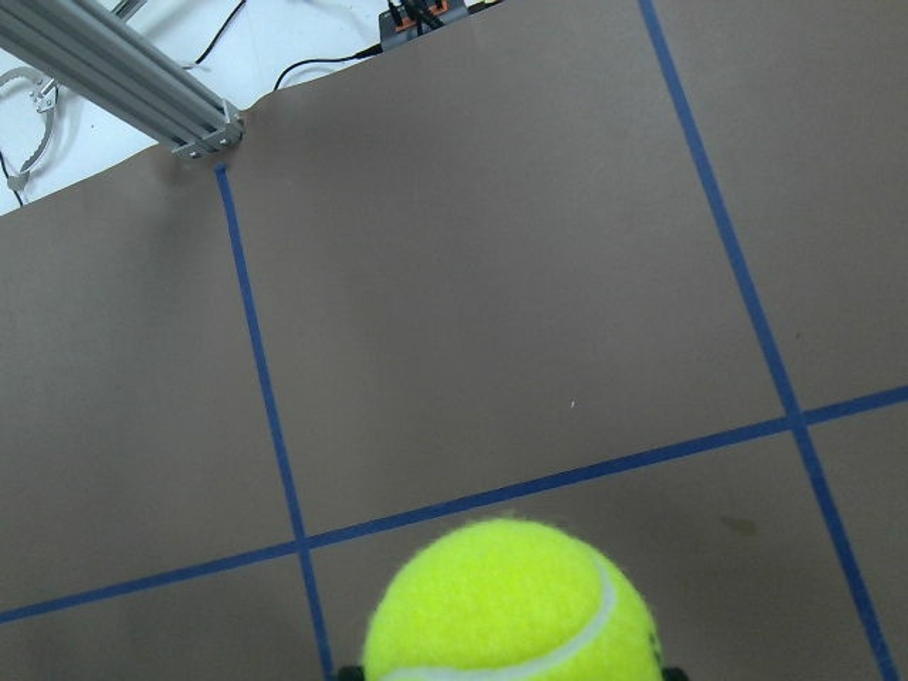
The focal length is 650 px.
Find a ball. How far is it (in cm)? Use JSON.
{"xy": [508, 599], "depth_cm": 13.4}
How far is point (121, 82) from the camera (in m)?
0.518
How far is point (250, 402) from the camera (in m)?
0.577
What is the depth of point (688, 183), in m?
0.498
